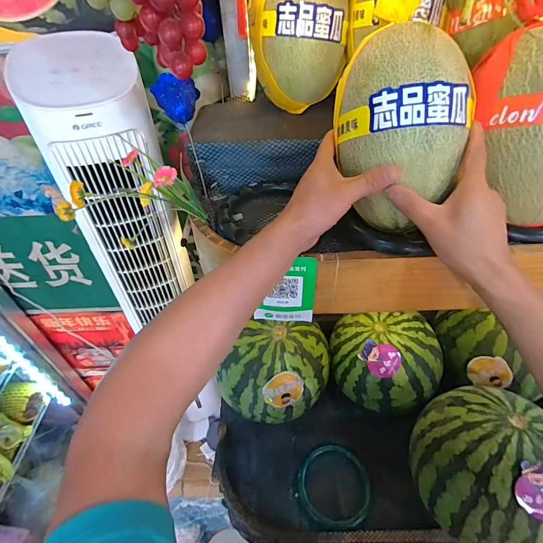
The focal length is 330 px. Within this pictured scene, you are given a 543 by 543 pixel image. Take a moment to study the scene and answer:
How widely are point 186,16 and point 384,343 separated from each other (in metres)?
0.53

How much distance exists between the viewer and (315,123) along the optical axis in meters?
0.49

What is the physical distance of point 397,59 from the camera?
1.048ft

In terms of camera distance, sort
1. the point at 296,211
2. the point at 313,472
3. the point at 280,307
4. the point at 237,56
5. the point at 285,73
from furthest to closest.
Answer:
the point at 313,472
the point at 237,56
the point at 285,73
the point at 280,307
the point at 296,211

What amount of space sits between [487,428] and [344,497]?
30.9 centimetres

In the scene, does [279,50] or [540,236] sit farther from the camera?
[279,50]

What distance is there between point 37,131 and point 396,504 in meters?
0.86

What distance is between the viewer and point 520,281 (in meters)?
0.31

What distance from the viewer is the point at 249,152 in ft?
1.53

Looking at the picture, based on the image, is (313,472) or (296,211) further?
(313,472)

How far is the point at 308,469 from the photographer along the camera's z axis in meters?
0.66

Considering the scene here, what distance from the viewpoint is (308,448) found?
2.302ft

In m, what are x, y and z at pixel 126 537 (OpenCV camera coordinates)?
(-0.093, 0.169, 0.211)

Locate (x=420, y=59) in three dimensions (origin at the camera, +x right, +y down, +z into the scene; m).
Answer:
(0.144, -0.204, 0.313)

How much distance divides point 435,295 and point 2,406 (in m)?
1.43

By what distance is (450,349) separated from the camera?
2.118 ft

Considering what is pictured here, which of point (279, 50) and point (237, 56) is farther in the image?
point (237, 56)

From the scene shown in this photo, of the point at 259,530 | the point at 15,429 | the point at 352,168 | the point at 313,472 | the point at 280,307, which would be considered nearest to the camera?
the point at 352,168

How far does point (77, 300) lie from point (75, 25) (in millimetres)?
760

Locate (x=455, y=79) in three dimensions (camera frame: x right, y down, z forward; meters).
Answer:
(0.181, -0.189, 0.320)

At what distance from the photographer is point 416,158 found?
0.33 metres

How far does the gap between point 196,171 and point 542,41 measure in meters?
0.42

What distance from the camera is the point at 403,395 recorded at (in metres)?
0.58
